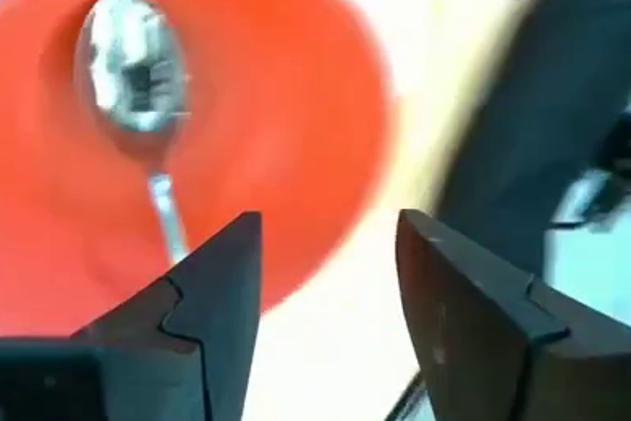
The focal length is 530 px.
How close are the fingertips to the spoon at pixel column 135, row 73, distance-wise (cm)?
The gap is 10 cm.

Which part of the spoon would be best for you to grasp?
Its thin handle.

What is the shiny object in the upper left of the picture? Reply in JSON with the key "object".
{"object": "metal spoon"}

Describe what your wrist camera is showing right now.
Your two dark gripper fingers are open over a pale surface, with a shiny metal spoon lying on a round red-orange dish to the left and blurry dark objects to the right.

